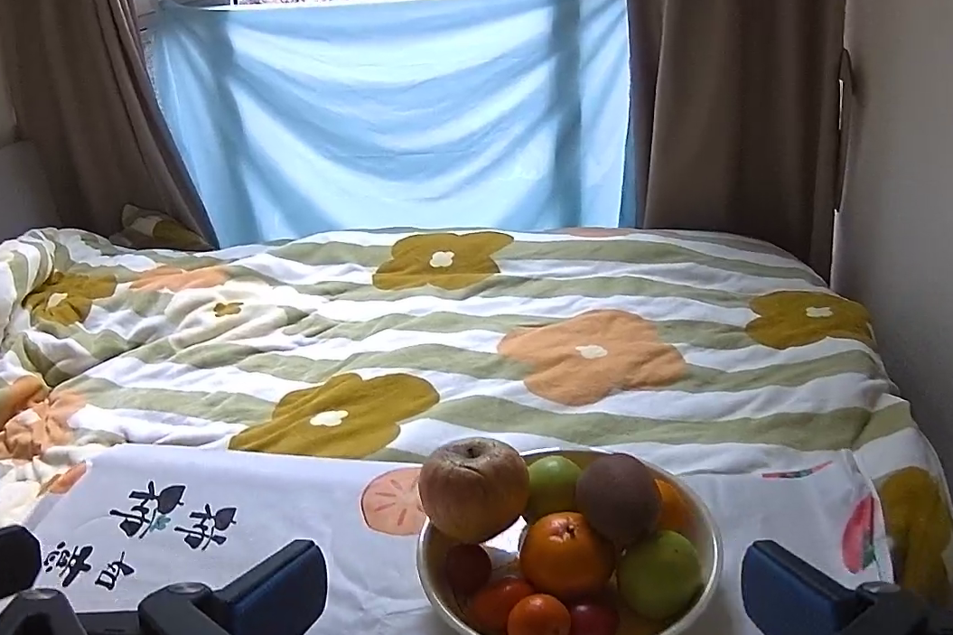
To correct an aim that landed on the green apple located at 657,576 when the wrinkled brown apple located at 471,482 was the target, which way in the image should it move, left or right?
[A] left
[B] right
[A]
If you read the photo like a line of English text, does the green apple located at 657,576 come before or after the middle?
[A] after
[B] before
[A]
